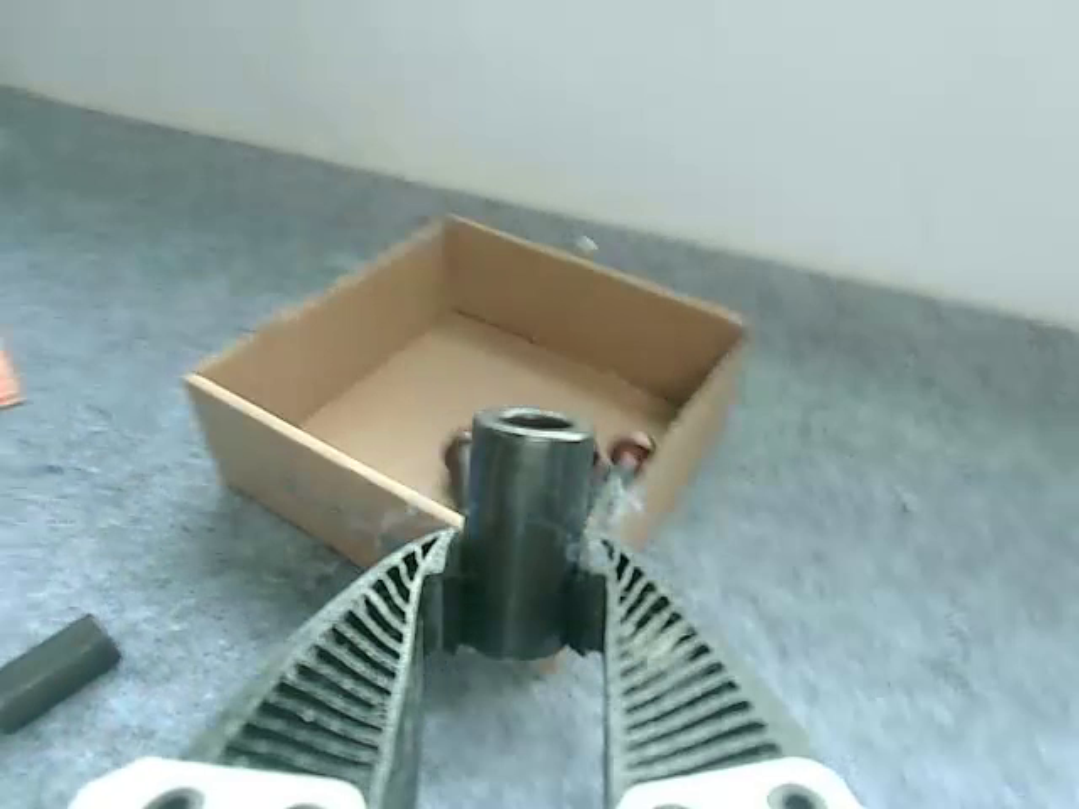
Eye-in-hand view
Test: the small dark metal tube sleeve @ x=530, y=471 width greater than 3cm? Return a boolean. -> false
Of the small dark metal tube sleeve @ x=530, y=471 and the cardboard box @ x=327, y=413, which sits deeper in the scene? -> the cardboard box
